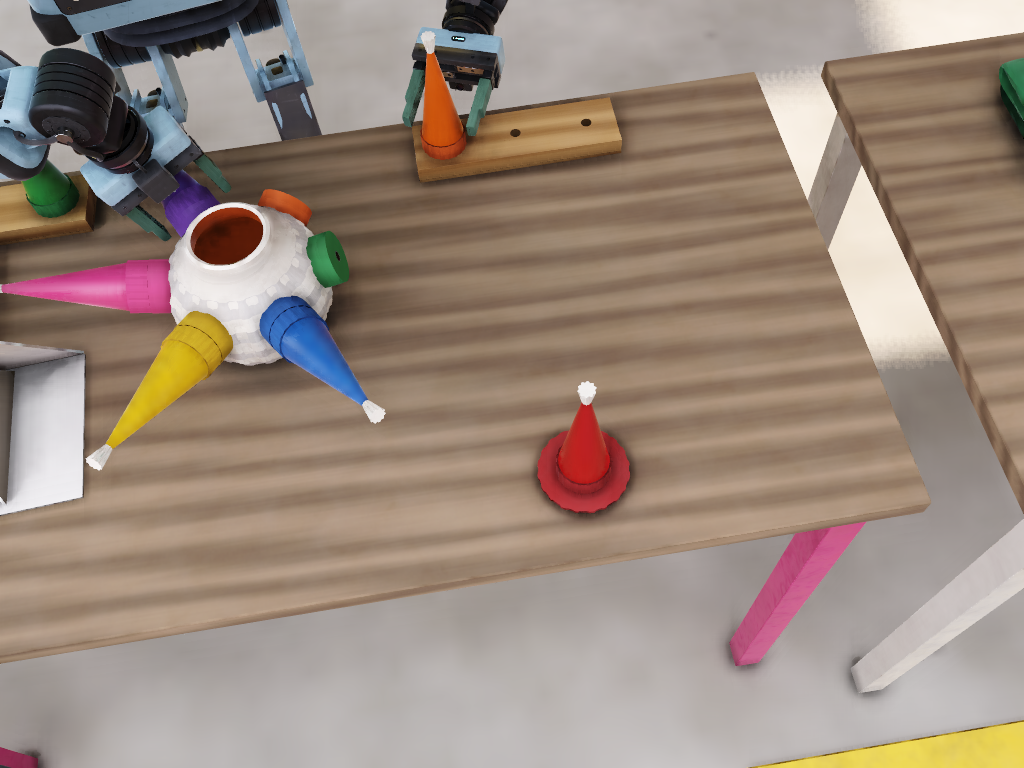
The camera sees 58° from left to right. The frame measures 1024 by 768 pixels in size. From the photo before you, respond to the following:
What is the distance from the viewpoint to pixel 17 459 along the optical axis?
104.0cm

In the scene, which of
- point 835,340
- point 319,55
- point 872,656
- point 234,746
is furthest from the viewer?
point 319,55

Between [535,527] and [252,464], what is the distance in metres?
0.323

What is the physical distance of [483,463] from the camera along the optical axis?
3.322ft

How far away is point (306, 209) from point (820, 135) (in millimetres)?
1640

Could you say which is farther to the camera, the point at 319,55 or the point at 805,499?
the point at 319,55

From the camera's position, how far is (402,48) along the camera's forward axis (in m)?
2.531

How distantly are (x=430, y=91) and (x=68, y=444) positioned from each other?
59.2 cm

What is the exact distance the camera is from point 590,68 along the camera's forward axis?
2.457 meters

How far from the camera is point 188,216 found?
104.9cm

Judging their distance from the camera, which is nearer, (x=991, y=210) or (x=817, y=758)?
(x=991, y=210)

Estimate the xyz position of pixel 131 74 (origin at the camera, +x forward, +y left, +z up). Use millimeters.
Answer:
(2532, 1042, 848)

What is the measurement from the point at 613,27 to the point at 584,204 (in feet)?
5.078

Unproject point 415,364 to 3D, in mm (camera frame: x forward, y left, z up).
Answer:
(1080, 113, 23)

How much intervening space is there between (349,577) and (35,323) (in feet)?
1.745

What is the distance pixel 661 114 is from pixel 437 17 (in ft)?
5.044

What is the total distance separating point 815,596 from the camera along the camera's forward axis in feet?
5.660

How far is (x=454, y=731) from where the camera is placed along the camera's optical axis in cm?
163.7

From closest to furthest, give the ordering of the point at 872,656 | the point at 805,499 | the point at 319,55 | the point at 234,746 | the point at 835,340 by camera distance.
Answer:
1. the point at 805,499
2. the point at 835,340
3. the point at 872,656
4. the point at 234,746
5. the point at 319,55

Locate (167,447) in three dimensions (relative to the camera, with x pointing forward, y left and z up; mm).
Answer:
(1041, 388, -72)

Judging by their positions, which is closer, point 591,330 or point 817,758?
point 591,330

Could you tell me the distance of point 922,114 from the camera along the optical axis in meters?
1.238

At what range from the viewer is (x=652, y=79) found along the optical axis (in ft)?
7.955
